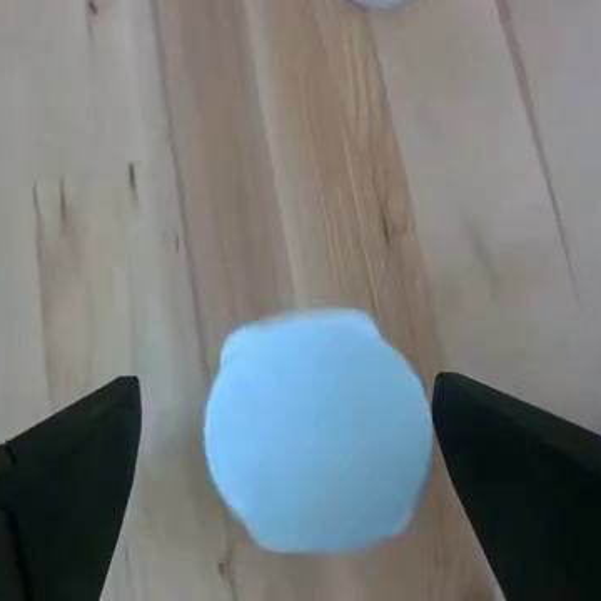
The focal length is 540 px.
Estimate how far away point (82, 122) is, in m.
0.20
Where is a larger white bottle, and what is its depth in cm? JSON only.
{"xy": [319, 428], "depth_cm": 8.9}
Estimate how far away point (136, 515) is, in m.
0.17
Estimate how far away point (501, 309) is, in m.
0.17
